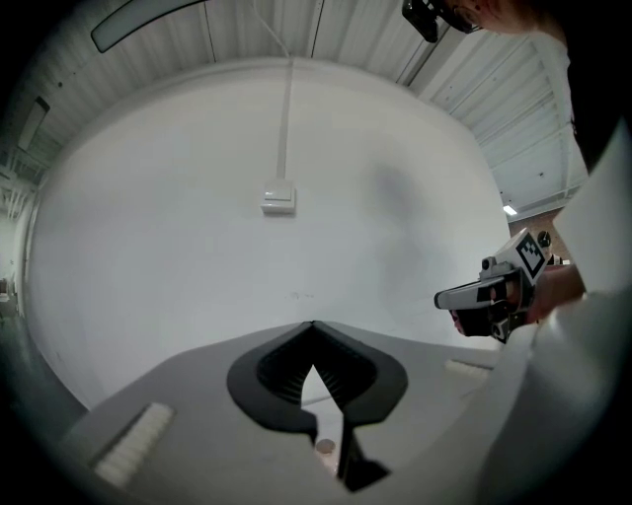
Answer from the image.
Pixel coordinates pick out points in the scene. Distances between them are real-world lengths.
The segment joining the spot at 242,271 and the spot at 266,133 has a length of 0.47 m.
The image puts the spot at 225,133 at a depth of 0.40 m.
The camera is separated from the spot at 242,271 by 0.36 m.
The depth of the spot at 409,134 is 0.57 m.
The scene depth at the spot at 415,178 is 0.52 m.
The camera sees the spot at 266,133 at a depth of 0.42 m.
